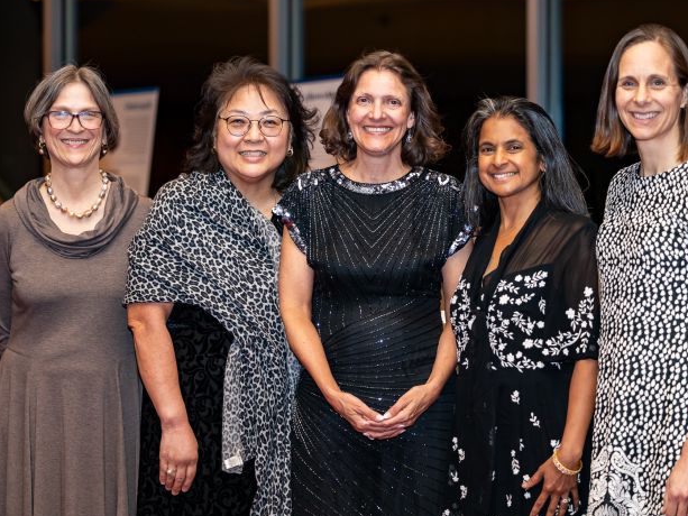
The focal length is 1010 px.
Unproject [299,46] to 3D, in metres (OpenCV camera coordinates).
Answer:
(-0.36, -1.72, 8.22)

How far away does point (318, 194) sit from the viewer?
2.87m

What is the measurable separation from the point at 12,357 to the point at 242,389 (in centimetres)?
72

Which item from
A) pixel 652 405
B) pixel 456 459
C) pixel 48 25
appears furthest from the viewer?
pixel 48 25

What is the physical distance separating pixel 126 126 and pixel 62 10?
2.32m

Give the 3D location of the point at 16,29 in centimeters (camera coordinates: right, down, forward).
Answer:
(-313, -218, 970)

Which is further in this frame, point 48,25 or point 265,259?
point 48,25

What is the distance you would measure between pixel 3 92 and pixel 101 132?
7.41 metres

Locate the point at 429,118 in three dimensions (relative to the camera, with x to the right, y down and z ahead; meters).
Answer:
(0.24, -0.40, 2.88)

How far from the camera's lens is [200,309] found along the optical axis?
2.87 metres

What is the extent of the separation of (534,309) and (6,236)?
1.58 meters

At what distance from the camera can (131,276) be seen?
9.44 feet

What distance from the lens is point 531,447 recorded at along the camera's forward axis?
2562 mm

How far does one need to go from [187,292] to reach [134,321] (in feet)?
0.59

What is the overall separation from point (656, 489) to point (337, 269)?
1019 millimetres

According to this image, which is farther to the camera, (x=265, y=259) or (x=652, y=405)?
(x=265, y=259)

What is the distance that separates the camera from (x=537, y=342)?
2.53 meters

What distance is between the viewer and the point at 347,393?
2.75m

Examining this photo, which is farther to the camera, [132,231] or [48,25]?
[48,25]

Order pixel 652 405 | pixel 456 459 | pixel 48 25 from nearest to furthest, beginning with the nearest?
pixel 652 405
pixel 456 459
pixel 48 25

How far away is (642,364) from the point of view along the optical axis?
2266 millimetres

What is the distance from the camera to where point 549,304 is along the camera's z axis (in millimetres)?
2518

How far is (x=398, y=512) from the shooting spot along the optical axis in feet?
9.03
